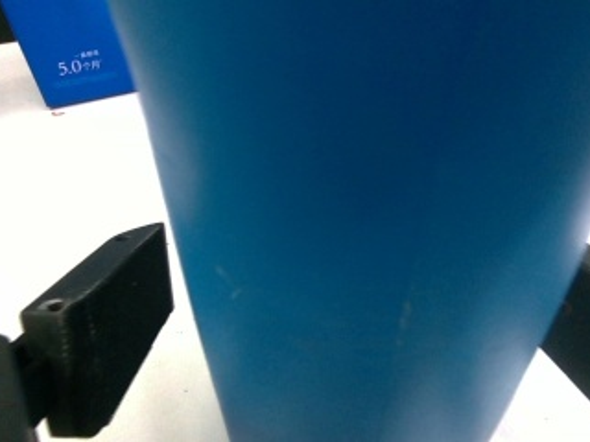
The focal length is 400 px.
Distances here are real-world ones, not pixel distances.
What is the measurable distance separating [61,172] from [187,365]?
6.99 inches

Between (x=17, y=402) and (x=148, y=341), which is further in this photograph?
(x=148, y=341)

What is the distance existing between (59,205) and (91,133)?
88 mm

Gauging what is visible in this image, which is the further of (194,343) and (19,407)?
(194,343)

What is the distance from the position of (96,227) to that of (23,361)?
174mm

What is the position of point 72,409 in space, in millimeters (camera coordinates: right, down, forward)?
(-37, 31, 66)

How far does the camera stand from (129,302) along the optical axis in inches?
3.18

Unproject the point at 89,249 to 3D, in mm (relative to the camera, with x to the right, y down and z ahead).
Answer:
(-108, 15, 211)

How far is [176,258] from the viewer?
0.678ft

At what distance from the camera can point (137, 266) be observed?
0.275ft

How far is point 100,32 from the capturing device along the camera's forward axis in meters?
0.317

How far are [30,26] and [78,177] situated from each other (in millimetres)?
133

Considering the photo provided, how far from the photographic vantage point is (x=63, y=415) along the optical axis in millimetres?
66

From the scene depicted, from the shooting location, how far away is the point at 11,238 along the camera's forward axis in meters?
0.217

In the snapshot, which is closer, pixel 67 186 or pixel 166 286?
pixel 166 286

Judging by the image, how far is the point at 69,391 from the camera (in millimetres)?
65

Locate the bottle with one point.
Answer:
(371,185)

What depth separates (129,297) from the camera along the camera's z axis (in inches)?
3.18
